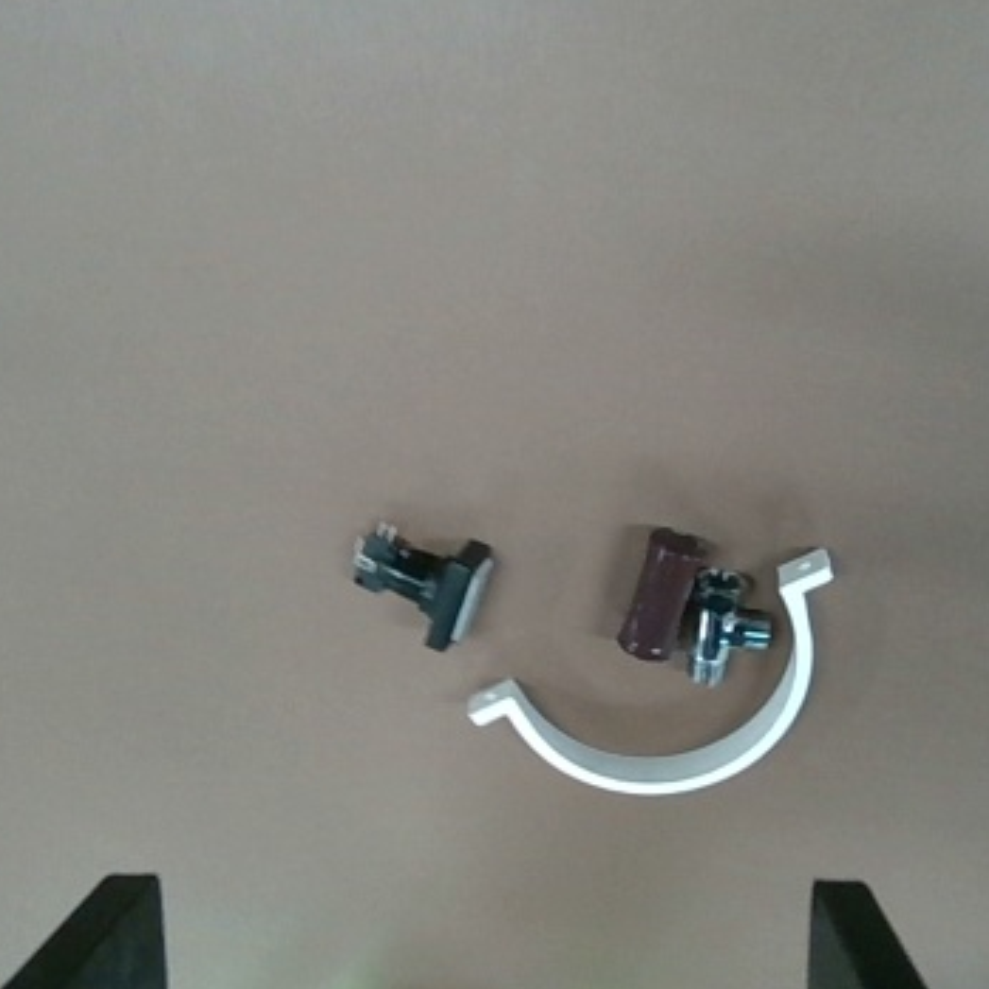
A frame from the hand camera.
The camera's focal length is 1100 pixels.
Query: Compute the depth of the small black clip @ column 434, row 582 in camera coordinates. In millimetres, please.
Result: I'd say 542 millimeters.
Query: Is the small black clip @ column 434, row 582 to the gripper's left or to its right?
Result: My answer: left.
